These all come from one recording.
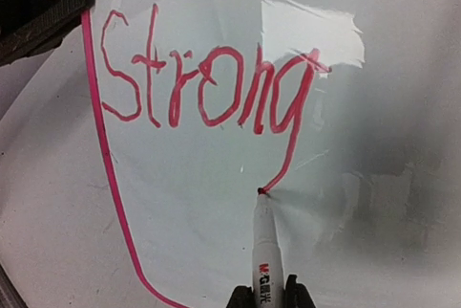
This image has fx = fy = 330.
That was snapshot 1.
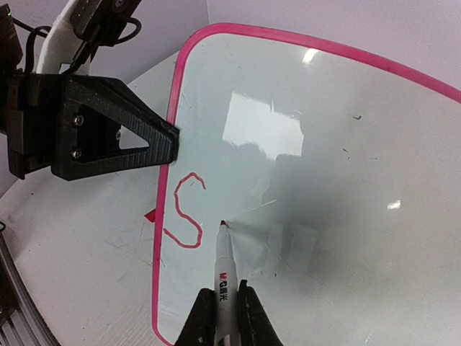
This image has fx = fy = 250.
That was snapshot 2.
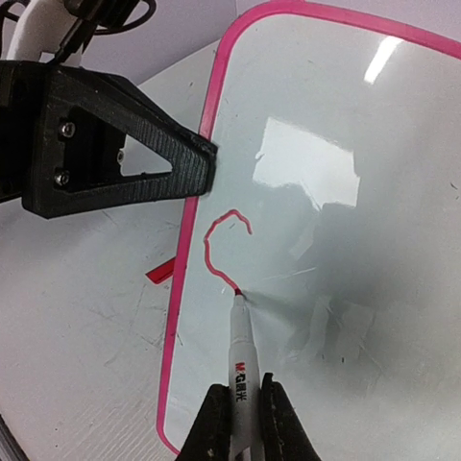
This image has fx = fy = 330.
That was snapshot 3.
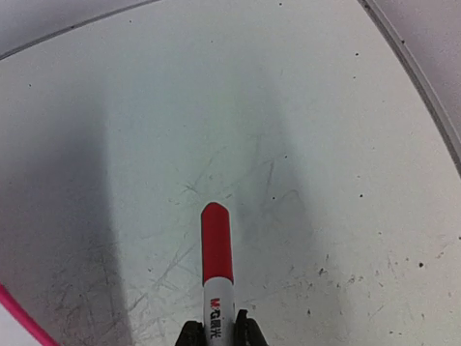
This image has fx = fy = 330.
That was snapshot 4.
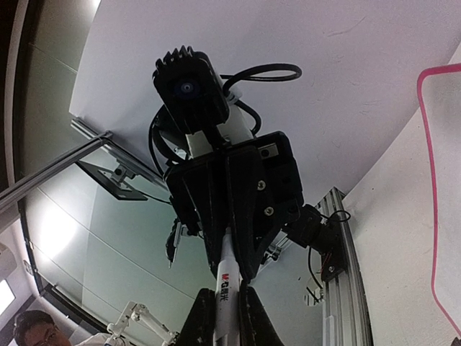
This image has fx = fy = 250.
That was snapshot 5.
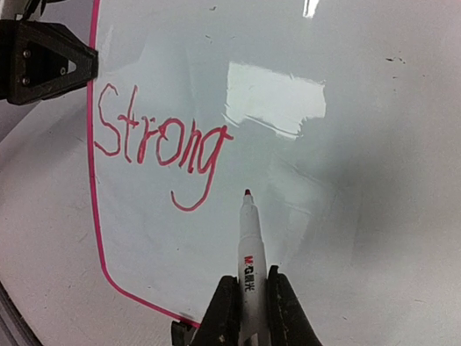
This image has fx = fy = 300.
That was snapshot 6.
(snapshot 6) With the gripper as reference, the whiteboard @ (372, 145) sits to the right.
